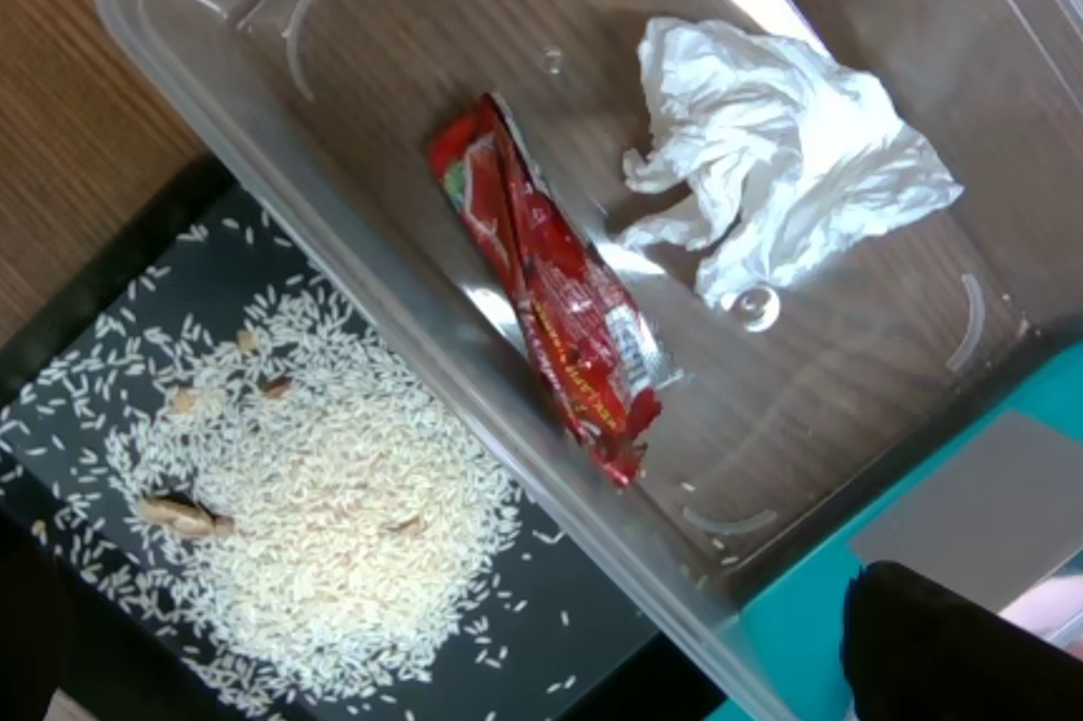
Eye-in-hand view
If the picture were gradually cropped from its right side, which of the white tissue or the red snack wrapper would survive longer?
the red snack wrapper
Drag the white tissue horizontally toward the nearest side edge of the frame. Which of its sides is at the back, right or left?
left
